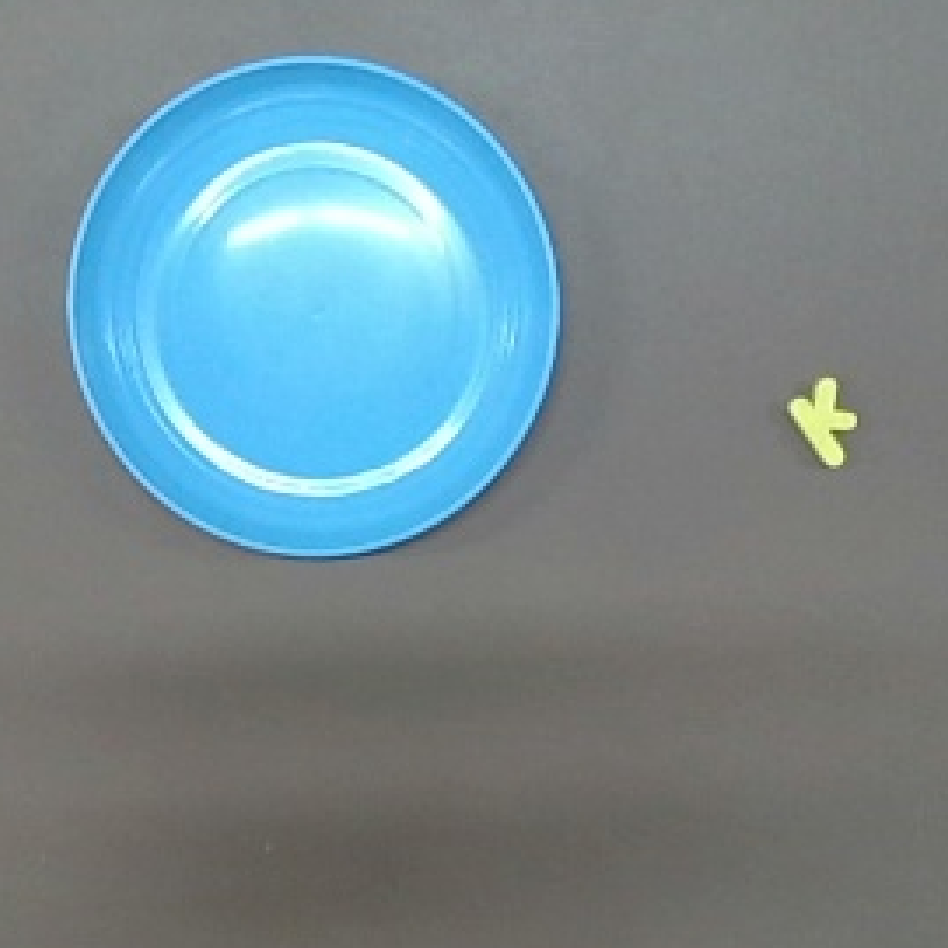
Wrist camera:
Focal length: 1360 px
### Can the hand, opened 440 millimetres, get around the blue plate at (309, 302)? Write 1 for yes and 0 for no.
1

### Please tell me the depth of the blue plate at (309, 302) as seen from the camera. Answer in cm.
About 56.0 centimetres.

